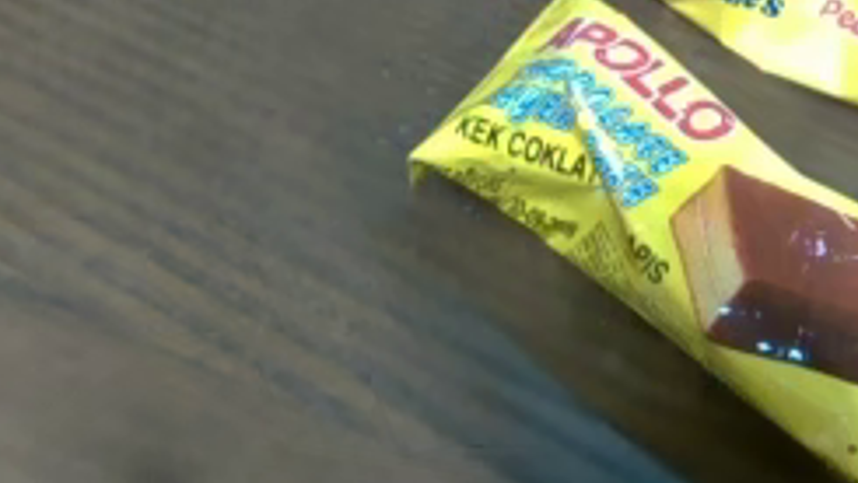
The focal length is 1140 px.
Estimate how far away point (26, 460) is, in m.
0.19
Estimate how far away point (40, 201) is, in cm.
21.7
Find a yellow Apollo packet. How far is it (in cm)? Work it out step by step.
Position in the image: (831, 316)
Endpoints: (696, 355), (822, 187)
Span in the image = sqrt((822 - 696)^2 + (355 - 187)^2) = 210 px
Actual span: about 3.4 cm
Depth = focal length * actual span / span in the image = 1140 * 3.4 / 210 = 18.5 cm
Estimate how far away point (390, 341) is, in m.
0.20
